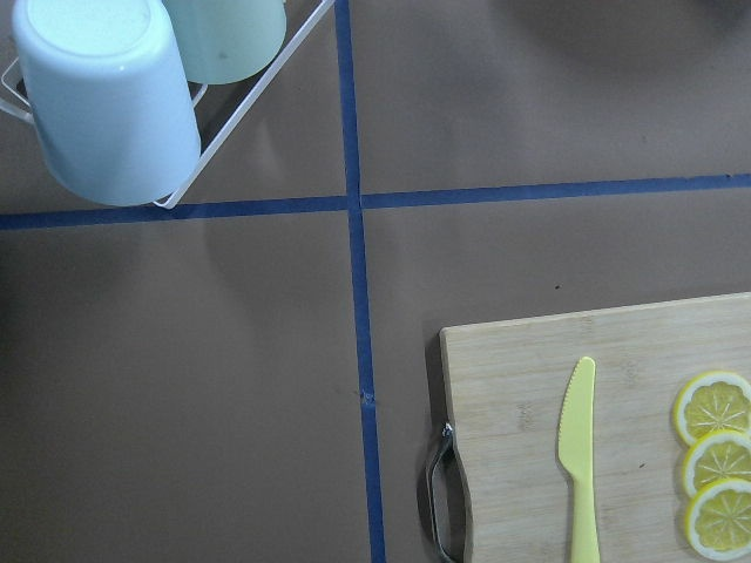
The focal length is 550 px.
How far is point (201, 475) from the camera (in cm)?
36.4
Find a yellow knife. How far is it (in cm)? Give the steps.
Location: (581, 458)
Opposite edges: (558, 460), (593, 459)
Span in pixels = sqrt((593 - 558)^2 + (460 - 459)^2) = 35 px
True span: about 2.4 cm
Depth = focal length * true span / span in pixels = 550 * 2.4 / 35 = 37.7 cm
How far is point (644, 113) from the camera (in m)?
0.383
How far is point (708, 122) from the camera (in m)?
0.386
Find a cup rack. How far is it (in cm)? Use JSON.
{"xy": [248, 103], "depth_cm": 36.4}
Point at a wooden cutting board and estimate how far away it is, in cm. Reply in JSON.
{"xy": [516, 387], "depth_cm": 36.4}
